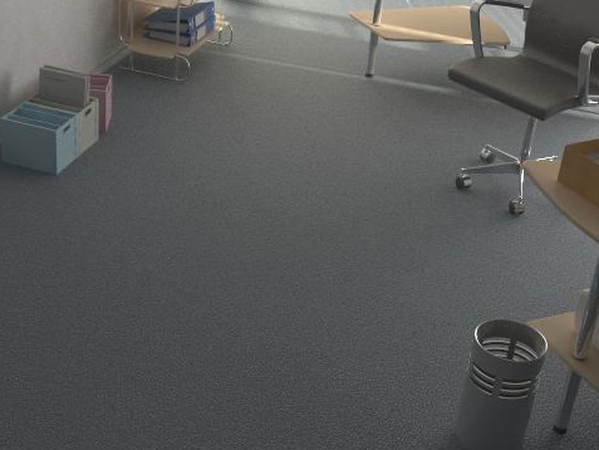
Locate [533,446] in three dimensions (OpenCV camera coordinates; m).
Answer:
(0.70, 0.66, 3.32)

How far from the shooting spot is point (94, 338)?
141 inches

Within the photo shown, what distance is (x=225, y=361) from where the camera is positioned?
3546 mm

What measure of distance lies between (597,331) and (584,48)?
1.36 m

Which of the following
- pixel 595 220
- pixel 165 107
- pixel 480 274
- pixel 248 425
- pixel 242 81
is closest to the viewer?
pixel 595 220

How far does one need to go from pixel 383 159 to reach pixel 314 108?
0.57 m

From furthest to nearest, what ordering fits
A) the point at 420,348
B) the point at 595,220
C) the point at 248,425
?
1. the point at 420,348
2. the point at 248,425
3. the point at 595,220

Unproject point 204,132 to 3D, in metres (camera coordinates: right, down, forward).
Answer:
(-0.43, -0.41, 5.00)

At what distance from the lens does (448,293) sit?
4.02m

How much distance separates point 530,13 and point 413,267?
132 centimetres

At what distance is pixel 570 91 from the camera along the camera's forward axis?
14.4ft

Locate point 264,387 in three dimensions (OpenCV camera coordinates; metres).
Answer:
(-0.11, 0.50, 3.45)

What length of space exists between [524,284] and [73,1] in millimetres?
2421

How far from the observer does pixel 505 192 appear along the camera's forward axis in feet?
15.6

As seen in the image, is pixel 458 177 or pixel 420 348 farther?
pixel 458 177

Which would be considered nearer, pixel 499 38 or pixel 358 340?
pixel 358 340

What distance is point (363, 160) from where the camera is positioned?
16.1ft

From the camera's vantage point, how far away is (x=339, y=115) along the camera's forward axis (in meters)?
5.31

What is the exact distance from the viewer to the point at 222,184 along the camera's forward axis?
459 cm

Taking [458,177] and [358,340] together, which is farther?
[458,177]

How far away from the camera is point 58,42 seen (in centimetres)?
502

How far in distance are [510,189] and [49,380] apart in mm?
2274

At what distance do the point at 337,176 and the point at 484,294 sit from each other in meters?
0.99
